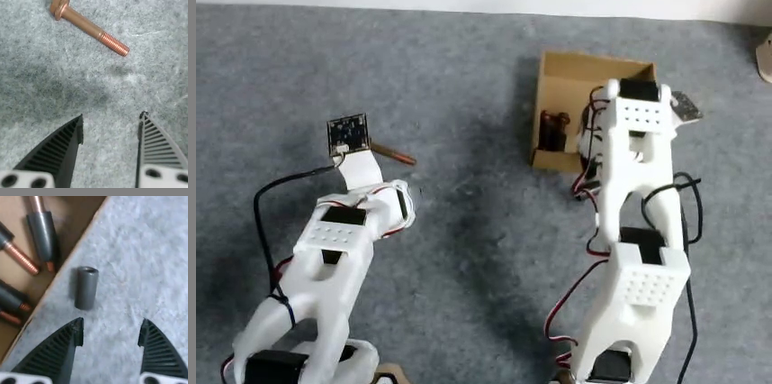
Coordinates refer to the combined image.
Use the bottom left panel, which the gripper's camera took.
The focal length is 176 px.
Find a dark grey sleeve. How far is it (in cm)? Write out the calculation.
Position in the image: (85, 287)
Endpoints: (85, 309), (88, 266)
Apparent size = sqrt((88 - 85)^2 + (309 - 266)^2) = 43 px
Physical size ≈ 3.9 cm
Distance = focal length * physical size / apparent size = 176 * 3.9 / 43 = 16.0 cm
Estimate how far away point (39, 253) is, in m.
0.14
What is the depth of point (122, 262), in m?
0.15
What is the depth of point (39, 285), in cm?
16.2
